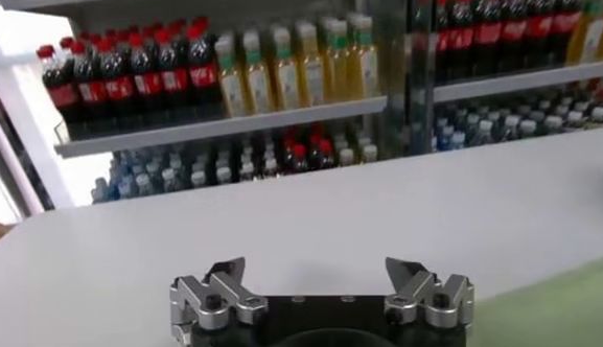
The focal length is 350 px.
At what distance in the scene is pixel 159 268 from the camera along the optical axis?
0.976ft

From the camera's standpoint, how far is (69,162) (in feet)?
4.991

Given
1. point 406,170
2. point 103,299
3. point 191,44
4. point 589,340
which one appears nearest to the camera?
point 589,340

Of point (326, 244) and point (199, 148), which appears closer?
point (326, 244)

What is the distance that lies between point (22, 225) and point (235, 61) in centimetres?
63.1

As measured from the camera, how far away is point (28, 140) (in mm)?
1536

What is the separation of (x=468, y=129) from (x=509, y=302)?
0.936 m

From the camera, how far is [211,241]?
0.323 metres

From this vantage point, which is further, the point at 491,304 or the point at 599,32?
the point at 599,32

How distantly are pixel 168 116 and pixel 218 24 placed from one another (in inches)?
16.00

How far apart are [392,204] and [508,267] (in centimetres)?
11.6

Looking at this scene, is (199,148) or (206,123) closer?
(206,123)

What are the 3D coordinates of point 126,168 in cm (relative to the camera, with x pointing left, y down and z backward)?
(56.9, -1.5, -110.9)

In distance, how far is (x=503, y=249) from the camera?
27.6 centimetres

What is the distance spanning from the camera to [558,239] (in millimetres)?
278

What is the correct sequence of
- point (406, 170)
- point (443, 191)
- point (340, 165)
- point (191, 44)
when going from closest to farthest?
1. point (443, 191)
2. point (406, 170)
3. point (191, 44)
4. point (340, 165)

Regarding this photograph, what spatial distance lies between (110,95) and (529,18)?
1.109m

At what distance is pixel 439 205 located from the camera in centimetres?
33.6

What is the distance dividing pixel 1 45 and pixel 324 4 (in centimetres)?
128.2

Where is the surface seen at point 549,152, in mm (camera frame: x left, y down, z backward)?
(-290, -25, -407)

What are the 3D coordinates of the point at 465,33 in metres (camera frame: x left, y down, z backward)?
(-0.429, -0.364, -0.914)

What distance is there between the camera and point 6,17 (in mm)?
1296

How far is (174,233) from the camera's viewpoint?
341mm
